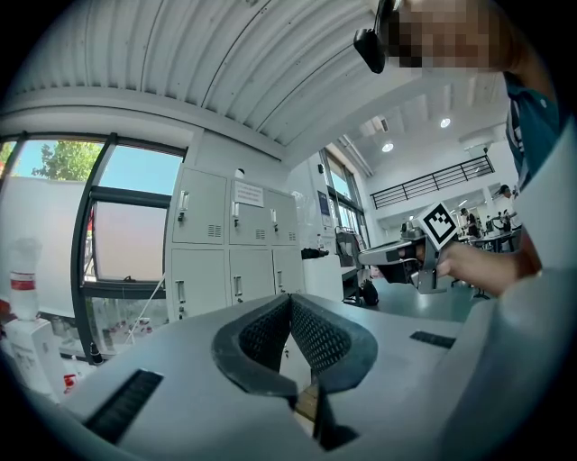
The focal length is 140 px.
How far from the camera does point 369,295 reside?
2062 millimetres

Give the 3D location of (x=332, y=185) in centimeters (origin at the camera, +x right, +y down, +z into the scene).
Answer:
(123.5, -125.5, 367.8)

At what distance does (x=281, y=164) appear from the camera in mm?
2001

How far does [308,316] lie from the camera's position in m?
0.08

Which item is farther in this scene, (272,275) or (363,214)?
(363,214)

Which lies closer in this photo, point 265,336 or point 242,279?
point 265,336

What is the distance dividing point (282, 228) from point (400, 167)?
7.02 metres

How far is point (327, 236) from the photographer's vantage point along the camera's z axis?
7.795 feet

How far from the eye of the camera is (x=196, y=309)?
1.750 feet

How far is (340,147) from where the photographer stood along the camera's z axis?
175.69 inches

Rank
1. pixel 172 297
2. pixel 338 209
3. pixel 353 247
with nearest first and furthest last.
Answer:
pixel 172 297
pixel 353 247
pixel 338 209

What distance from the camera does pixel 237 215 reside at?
0.82m

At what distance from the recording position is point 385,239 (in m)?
5.92

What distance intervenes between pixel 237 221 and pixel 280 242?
358mm

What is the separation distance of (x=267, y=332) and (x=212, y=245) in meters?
0.72

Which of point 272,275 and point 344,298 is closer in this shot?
point 272,275

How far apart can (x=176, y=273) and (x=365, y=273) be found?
3.04 metres

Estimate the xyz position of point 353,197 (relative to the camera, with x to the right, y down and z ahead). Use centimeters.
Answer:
(260.8, -126.1, 509.0)

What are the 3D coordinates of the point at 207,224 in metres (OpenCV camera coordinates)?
(-0.443, -0.024, 0.681)

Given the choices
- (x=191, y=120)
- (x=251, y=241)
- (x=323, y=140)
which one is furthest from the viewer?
(x=323, y=140)

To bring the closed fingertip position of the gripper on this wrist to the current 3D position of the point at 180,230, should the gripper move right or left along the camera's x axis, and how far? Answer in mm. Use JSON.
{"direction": "left", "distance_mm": 549}

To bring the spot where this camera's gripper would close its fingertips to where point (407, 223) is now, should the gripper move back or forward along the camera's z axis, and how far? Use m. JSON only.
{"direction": "forward", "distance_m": 0.116}

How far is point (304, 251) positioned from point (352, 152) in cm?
553.4

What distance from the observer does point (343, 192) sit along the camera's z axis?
4.35 meters

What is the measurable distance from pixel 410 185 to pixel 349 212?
145.39 inches

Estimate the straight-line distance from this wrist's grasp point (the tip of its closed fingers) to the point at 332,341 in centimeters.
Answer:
5.3

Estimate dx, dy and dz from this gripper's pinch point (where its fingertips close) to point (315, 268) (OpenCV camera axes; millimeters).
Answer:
(213, 282, 997)
